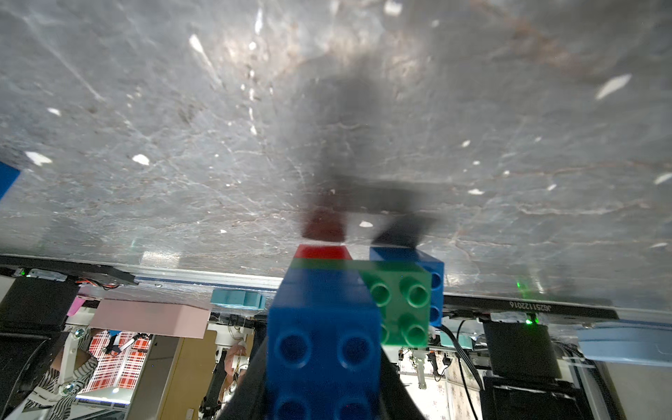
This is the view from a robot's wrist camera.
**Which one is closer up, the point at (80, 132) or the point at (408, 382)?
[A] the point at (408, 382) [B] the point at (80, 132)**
[A] the point at (408, 382)

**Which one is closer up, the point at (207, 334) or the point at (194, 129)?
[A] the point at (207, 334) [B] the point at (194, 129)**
[B] the point at (194, 129)

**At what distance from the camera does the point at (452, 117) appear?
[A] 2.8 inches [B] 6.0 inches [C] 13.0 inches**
[A] 2.8 inches

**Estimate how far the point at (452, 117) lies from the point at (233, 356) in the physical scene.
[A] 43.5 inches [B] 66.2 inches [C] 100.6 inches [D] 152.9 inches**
[A] 43.5 inches

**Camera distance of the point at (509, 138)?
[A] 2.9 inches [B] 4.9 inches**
[A] 2.9 inches

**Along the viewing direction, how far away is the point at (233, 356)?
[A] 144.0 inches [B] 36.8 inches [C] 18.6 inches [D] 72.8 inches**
[B] 36.8 inches

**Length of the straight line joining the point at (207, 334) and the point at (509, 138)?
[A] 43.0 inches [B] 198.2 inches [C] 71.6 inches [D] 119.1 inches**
[A] 43.0 inches

